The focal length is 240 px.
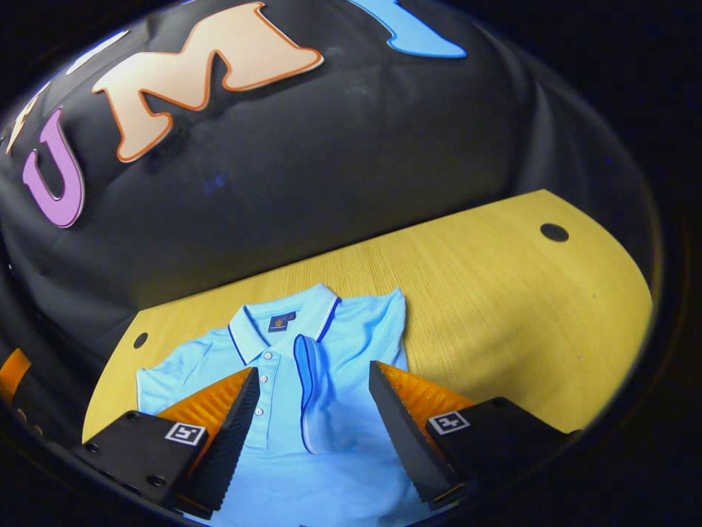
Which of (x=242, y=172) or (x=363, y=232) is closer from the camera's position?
(x=242, y=172)

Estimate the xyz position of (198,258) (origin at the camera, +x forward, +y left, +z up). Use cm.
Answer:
(35.6, 27.1, 1.1)

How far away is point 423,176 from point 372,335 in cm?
28.2

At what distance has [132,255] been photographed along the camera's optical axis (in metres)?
0.308

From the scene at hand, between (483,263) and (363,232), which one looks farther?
(363,232)

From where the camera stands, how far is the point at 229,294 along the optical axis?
1.258 feet

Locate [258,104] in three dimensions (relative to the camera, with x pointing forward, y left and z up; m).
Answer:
(0.227, 0.109, 0.246)

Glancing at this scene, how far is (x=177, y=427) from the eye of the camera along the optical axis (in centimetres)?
4.8

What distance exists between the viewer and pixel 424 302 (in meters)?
0.268

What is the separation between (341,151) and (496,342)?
1.076 feet

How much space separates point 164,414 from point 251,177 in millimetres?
327

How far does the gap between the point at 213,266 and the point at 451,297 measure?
391 mm

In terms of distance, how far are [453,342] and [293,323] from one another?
0.194m

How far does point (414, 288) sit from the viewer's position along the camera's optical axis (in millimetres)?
291

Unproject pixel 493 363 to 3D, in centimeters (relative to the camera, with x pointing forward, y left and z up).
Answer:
(17.9, -14.5, -10.6)

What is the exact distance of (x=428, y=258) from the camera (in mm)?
329

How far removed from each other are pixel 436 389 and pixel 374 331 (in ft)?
0.458

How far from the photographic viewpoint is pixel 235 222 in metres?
0.331

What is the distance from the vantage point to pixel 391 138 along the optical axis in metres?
0.296

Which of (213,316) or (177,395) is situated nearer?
(177,395)

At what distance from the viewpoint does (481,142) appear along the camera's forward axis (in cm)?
31.8

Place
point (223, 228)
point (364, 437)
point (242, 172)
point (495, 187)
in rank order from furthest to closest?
1. point (495, 187)
2. point (223, 228)
3. point (242, 172)
4. point (364, 437)

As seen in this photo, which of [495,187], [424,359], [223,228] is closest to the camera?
[424,359]
